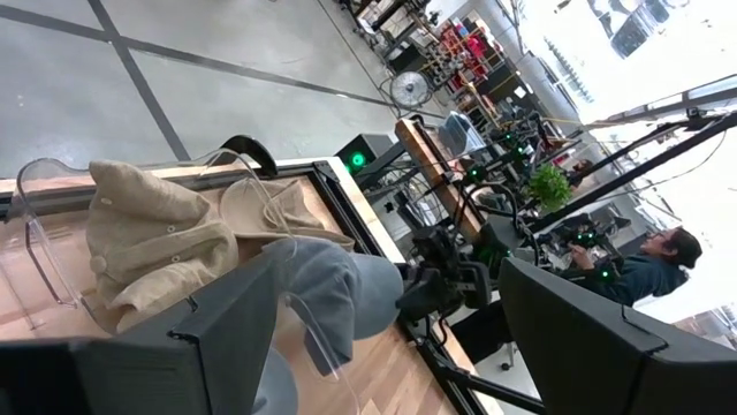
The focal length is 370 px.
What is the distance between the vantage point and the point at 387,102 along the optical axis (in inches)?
200.78

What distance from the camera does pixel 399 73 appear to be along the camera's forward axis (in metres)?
5.090

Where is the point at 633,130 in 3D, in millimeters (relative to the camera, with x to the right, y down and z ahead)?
(2896, -877, 4066)

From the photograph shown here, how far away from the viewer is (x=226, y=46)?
2.687m

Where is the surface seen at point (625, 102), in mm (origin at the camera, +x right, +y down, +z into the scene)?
(2910, -1237, 4214)

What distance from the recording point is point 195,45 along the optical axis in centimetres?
238.2

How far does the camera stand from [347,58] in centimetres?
478.2

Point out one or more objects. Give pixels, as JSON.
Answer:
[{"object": "person", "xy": [662, 259]}]

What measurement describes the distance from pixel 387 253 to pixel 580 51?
184.18 inches

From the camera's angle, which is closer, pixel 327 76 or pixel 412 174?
pixel 412 174

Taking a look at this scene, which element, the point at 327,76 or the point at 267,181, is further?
the point at 327,76

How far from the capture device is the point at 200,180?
551 mm

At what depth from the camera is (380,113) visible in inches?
184.25

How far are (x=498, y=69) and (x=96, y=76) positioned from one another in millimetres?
4252

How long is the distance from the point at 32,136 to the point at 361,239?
50.48 inches

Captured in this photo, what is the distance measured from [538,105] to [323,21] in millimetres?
2942

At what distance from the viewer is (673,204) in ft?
13.003

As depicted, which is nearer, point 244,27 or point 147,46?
point 147,46
